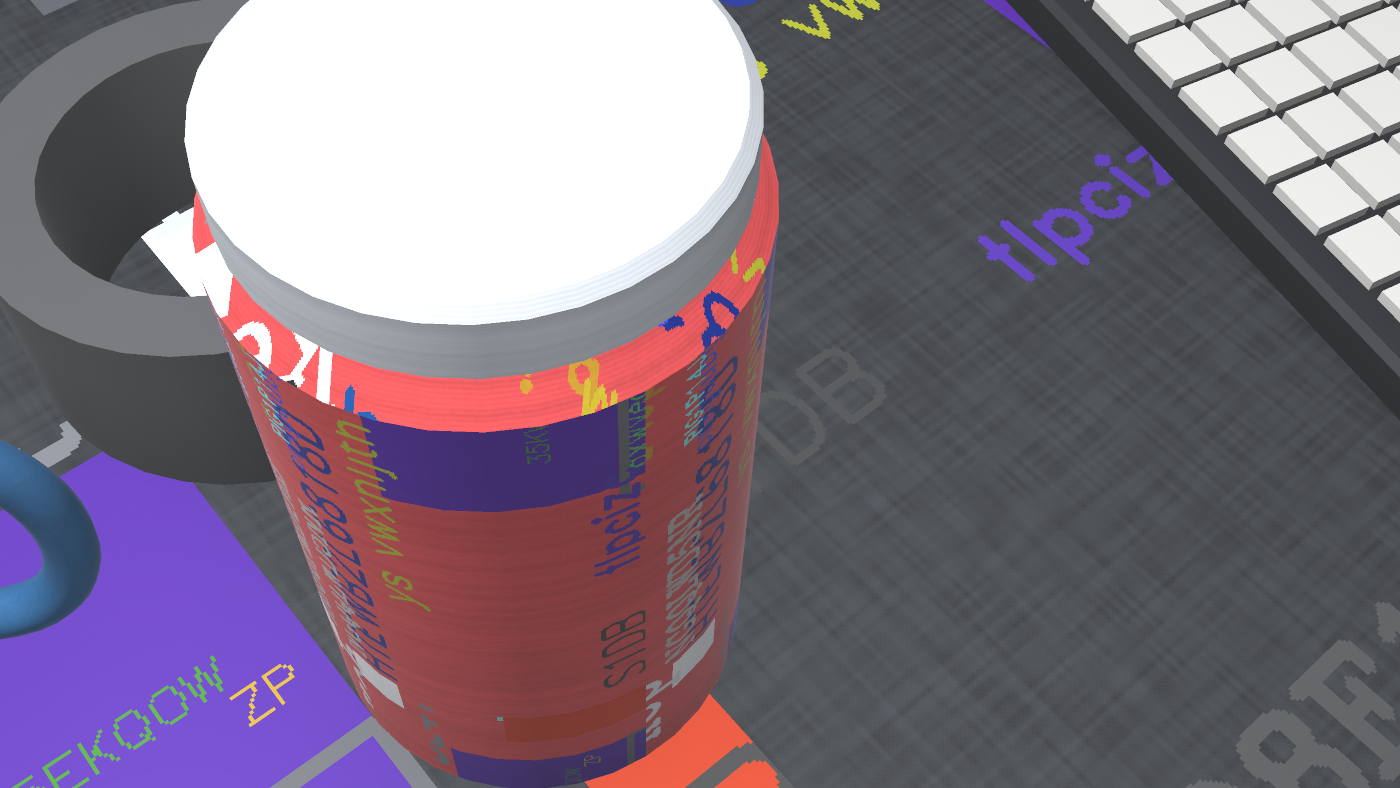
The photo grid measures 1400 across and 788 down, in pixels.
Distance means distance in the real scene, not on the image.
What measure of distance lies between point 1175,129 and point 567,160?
24.7 centimetres

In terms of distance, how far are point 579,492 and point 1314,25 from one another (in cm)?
29.6

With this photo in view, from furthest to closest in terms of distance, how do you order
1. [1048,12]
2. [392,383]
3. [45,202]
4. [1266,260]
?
[1048,12]
[1266,260]
[45,202]
[392,383]

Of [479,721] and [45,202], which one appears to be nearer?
[479,721]

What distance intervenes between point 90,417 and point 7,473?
0.081 meters

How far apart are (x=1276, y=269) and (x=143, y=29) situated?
0.278m

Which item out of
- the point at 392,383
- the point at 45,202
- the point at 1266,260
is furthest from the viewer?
the point at 1266,260

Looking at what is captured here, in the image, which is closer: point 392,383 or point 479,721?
point 392,383

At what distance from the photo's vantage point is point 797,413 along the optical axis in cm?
35.6

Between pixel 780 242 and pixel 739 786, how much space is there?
14.3cm

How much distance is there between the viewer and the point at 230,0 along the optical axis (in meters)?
0.361

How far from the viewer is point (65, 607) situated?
0.937 feet

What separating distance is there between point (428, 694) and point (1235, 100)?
26.1cm

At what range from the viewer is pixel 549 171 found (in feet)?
0.633

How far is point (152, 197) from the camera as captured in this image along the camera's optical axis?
377 mm

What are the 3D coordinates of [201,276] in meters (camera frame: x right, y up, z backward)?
(-0.068, 0.016, -0.207)

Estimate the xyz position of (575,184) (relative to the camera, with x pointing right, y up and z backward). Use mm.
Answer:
(-16, 26, -192)

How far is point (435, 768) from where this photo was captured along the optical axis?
304 mm

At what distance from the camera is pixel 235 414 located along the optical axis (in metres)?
0.319

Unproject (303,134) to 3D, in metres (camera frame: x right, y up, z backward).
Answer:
(-0.051, 0.033, -0.195)

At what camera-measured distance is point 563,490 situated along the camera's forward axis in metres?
0.209

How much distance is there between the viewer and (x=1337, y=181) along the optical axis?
38.0cm

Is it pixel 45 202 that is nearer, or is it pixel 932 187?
pixel 45 202
